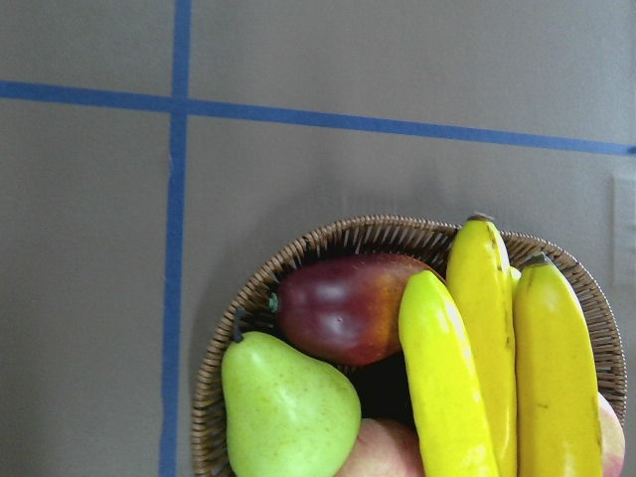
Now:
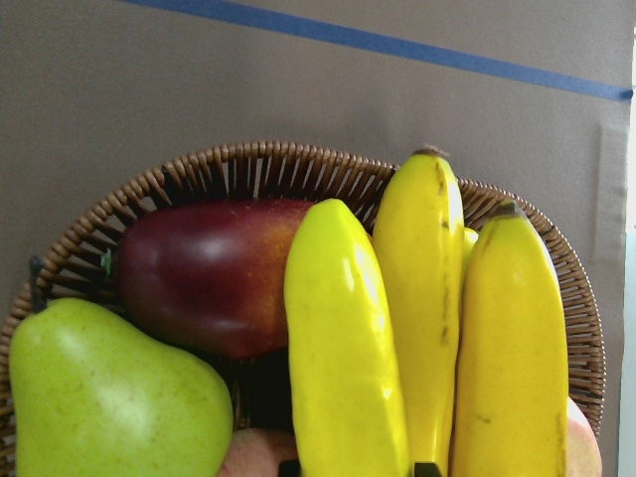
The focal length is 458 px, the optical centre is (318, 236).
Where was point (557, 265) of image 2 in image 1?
[583, 292]
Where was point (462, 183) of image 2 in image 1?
[506, 234]
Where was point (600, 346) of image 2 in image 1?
[620, 354]
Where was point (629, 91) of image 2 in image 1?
[634, 148]
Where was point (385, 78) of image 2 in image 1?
[441, 155]
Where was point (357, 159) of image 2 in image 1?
[431, 223]
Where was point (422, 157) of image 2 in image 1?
[476, 221]
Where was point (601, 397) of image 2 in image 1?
[624, 395]
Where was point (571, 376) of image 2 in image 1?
[600, 379]
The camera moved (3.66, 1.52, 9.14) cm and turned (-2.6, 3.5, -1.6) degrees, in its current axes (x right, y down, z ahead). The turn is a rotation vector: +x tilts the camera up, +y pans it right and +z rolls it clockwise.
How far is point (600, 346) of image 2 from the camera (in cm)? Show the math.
Match in image 1: (620, 354)
Lens distortion: small
Without the rotation = (620, 354) rotated by (2.6, -3.5, 1.6) degrees = (576, 336)
Parallax in x = 576 - 600 = -24 px
Pixels from centre = 576 - 318 = 258 px
Depth = (focal length * move right - pixels from centre * move ahead) / parallax = (458 * 3.66 - 258 * 9.14) / (-24) = (1676.28 - 2358.12) / (-24) = -681.84 / (-24) = 28.4 cm
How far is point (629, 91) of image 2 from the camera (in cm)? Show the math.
Match in image 1: (634, 148)
Lens distortion: small
Without the rotation = (634, 148) rotated by (2.6, -3.5, 1.6) degrees = (599, 138)
Parallax in y = 138 - 91 = 47 px
Pixels from centre = 138 - 236 = -98 px
Depth = (focal length * move down - pixels from centre * move ahead) / parallax = (458 * 1.52 - (-98) * 9.14) / 47 = (696.16 - (-895.72)) / 47 = 1591.88 / 47 = 33.9 cm
